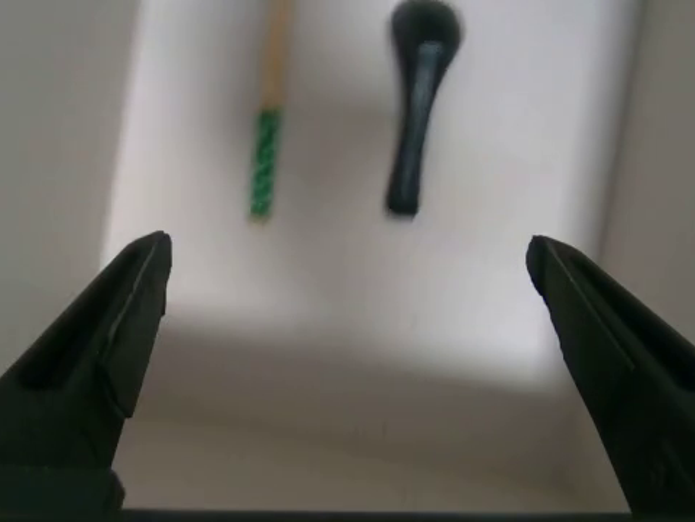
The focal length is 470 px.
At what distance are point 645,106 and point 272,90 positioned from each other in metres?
0.232

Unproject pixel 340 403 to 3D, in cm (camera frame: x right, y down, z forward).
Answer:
(-0.5, 9.7, 32.4)

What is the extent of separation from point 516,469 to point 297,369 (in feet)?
0.545

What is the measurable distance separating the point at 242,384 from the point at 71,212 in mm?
152

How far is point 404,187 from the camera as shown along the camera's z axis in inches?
12.29

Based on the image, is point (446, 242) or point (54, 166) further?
point (446, 242)

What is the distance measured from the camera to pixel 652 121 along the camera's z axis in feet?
0.941

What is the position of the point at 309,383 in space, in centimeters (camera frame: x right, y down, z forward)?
(-2.7, 8.3, 32.3)

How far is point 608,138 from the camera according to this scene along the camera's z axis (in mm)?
316

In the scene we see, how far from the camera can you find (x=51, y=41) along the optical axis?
0.729ft

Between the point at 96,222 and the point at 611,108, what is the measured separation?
33.9 centimetres

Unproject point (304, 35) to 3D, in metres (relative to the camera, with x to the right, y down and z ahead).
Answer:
(-0.030, -0.155, 0.323)

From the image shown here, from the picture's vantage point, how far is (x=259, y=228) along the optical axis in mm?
320

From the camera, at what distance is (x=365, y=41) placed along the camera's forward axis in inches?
12.80

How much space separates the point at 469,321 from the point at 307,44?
0.219 metres

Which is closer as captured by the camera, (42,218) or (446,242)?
(42,218)

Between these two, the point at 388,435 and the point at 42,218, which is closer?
the point at 42,218

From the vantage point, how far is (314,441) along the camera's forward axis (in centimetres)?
31.8

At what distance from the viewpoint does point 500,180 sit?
324 mm

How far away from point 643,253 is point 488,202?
0.306 ft

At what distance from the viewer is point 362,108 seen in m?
0.325
